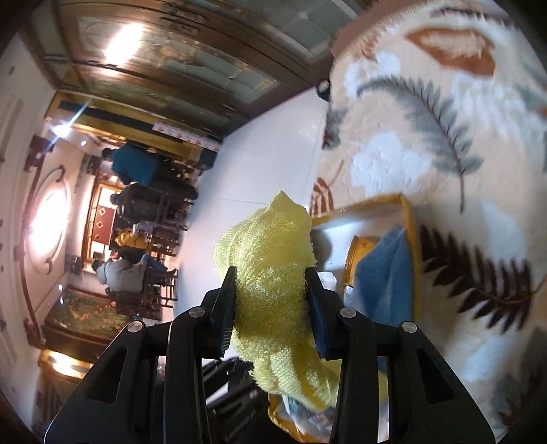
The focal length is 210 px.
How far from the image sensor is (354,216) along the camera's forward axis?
0.696ft

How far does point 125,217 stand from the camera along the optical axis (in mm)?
2429

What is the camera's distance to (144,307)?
2981 mm

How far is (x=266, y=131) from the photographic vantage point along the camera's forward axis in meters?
1.481

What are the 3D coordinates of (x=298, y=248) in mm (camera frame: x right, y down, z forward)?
(16, 14, 120)

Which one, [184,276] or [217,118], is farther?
[184,276]

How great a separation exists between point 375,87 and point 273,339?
12.72 inches

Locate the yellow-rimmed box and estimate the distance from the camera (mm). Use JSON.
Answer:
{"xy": [412, 239], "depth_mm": 142}

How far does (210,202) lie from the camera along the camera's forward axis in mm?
2208

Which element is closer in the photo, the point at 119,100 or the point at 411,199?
the point at 411,199

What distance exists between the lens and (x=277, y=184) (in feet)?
3.899

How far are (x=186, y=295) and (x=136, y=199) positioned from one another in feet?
4.737

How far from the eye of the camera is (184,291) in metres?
2.366

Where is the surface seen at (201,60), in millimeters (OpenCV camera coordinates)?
(-464, -1094, 1048)

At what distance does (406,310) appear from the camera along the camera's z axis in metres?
0.123

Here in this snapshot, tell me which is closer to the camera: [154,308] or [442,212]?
[442,212]

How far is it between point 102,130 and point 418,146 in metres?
2.928

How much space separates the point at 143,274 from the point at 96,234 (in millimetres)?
2499

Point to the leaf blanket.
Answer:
[444,120]
